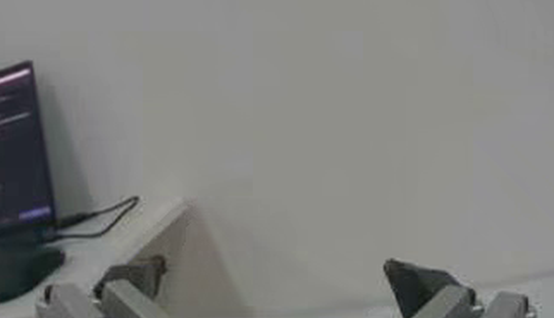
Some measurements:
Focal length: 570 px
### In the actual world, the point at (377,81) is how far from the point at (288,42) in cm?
12.9 cm

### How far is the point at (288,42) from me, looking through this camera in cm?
74.9 cm

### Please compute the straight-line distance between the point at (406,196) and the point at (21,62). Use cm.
59.3 cm

